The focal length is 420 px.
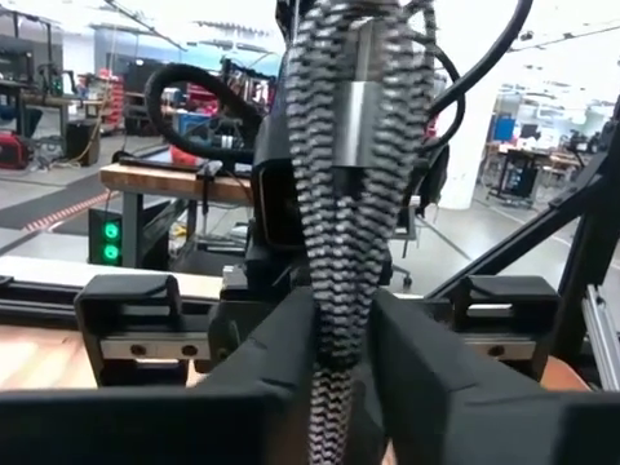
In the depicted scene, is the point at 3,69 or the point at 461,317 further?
the point at 3,69

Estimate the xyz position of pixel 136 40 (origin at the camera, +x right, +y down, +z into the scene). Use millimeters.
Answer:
(-1955, -2160, 4704)

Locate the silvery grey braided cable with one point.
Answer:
[340, 258]

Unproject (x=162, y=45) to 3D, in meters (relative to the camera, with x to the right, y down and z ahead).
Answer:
(-1.673, -2.112, 4.730)

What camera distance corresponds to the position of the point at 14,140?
173.27 inches

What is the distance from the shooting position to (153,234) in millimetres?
1885

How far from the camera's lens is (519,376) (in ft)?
0.206

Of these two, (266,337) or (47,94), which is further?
(47,94)

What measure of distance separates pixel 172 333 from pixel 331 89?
121mm

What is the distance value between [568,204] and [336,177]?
471mm

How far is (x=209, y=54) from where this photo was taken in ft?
15.667

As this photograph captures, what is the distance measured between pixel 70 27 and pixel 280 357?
575.9cm

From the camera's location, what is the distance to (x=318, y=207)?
0.299ft

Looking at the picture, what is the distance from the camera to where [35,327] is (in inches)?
17.97

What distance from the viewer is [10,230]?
9.616 feet

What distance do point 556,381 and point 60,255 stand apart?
293.6 cm

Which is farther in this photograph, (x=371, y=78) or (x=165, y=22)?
(x=165, y=22)

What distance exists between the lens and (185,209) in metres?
2.510
